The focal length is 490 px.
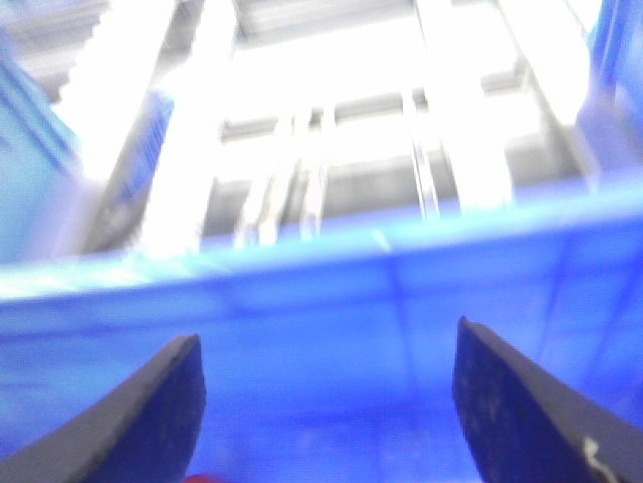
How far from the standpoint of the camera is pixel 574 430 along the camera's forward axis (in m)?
0.072

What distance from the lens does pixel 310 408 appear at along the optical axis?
0.301 meters

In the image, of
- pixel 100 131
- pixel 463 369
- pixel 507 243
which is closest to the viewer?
pixel 463 369

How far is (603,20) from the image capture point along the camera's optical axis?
395 millimetres

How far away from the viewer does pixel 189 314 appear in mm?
229

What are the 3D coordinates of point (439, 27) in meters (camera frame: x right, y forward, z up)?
(0.145, 0.629, 0.258)

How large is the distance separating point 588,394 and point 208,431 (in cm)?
23.3

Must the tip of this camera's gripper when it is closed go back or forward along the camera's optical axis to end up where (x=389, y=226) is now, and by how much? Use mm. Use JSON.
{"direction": "forward", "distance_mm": 87}

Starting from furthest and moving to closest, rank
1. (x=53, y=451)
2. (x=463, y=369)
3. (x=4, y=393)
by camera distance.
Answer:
1. (x=4, y=393)
2. (x=463, y=369)
3. (x=53, y=451)

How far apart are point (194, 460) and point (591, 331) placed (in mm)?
246

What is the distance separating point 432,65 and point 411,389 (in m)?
0.411

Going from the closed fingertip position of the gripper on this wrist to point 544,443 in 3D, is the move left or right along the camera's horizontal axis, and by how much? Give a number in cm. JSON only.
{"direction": "right", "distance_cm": 3.3}

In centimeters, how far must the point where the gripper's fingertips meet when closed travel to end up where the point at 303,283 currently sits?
9.3

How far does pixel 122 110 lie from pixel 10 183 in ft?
0.586

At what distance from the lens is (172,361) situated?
0.097 m

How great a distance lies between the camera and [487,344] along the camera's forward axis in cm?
10.1

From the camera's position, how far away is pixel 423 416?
0.991 ft

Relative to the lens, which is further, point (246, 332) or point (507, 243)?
point (246, 332)

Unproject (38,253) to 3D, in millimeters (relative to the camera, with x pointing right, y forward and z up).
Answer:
(-258, 448, -20)

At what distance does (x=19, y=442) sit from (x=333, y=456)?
208 mm

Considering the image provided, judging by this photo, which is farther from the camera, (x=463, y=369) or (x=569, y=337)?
(x=569, y=337)

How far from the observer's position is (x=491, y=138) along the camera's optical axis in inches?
18.11

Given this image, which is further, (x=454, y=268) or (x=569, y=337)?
(x=569, y=337)

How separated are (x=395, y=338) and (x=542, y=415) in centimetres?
16.5

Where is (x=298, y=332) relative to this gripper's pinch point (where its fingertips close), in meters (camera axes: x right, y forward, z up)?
(-0.014, 0.122, -0.017)

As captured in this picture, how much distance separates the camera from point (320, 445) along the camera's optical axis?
0.306 meters

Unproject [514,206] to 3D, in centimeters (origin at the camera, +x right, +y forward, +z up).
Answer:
(7.5, 19.7, 1.0)
